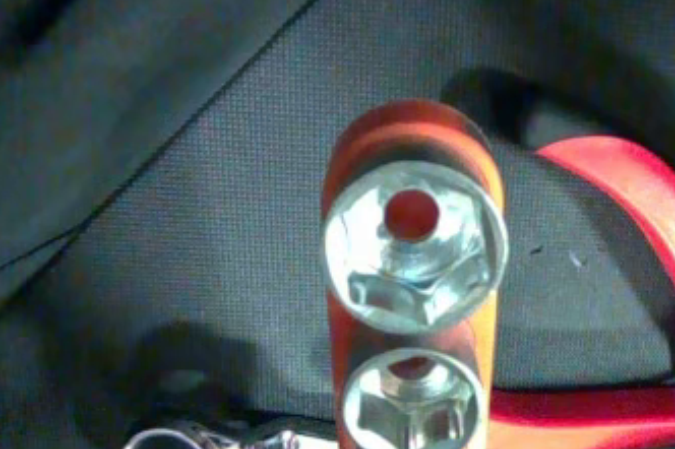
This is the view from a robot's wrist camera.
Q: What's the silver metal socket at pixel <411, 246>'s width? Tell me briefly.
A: The true width of the silver metal socket at pixel <411, 246> is 0.018 meters.
